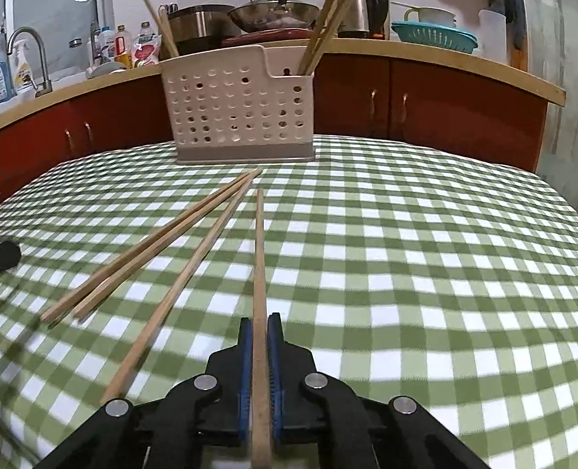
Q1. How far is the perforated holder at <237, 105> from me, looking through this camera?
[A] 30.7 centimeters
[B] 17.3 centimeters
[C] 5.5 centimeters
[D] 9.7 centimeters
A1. A

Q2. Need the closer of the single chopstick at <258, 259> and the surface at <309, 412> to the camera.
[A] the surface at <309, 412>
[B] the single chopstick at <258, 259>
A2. A

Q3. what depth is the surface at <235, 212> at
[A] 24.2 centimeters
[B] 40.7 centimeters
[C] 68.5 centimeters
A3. A

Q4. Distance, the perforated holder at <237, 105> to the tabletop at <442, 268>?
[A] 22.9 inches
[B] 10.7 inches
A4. B

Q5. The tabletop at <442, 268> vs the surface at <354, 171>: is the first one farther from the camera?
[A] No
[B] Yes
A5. A

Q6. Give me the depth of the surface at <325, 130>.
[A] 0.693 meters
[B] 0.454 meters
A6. A

